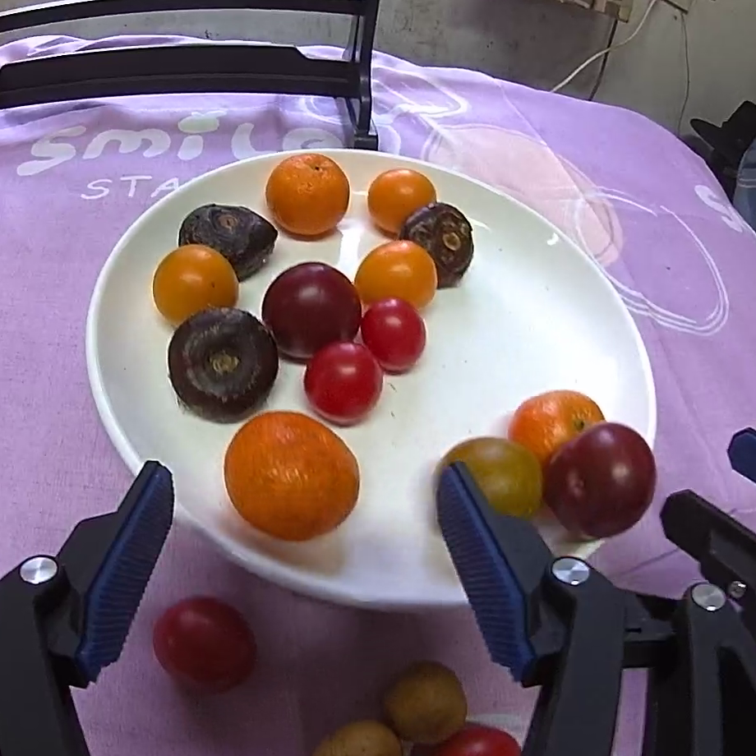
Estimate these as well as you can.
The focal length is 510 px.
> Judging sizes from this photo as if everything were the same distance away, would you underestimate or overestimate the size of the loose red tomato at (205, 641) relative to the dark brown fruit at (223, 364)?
Overestimate
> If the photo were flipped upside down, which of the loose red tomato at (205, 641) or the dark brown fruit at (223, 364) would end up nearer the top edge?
The loose red tomato
